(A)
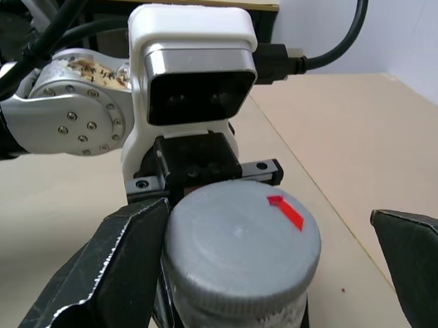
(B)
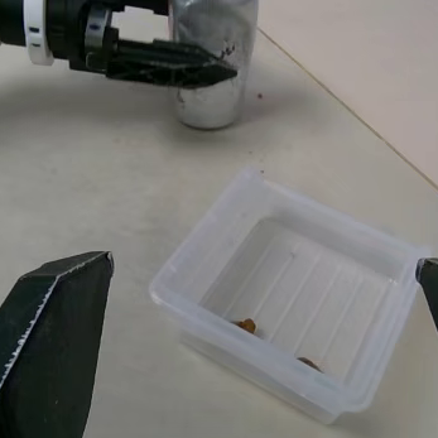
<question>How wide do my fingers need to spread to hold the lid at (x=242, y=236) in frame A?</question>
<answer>The width of the lid at (x=242, y=236) in frame A is 4.5 cm.</answer>
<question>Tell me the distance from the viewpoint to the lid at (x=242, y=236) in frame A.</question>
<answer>Seen from the camera, the lid at (x=242, y=236) in frame A lies at a depth of 9.6 cm.</answer>
